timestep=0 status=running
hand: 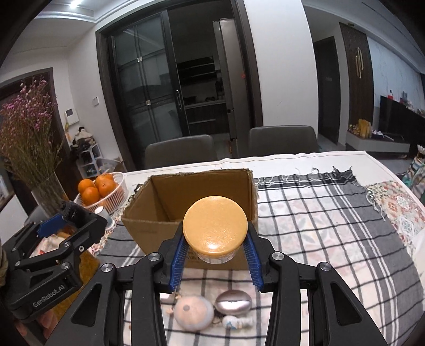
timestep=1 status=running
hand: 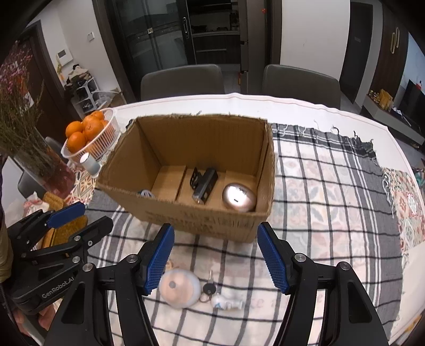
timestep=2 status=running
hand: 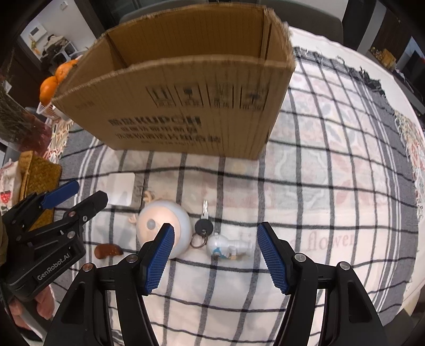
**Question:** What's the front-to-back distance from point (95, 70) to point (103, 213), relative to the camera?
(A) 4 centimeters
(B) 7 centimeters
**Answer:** B

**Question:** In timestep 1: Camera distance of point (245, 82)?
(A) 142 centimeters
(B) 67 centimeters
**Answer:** A

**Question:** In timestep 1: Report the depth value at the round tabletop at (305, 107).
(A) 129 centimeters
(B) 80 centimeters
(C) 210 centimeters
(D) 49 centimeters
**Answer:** D

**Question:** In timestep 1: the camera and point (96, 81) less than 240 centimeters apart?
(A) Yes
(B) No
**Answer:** A

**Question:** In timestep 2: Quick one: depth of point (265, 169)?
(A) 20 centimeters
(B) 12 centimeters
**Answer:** A

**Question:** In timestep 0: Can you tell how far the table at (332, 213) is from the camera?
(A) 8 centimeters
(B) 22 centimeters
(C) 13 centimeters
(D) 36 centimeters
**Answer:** D

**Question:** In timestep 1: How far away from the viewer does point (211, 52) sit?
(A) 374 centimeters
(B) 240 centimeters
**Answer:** B

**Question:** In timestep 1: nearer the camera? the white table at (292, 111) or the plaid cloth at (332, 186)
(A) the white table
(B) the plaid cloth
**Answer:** B

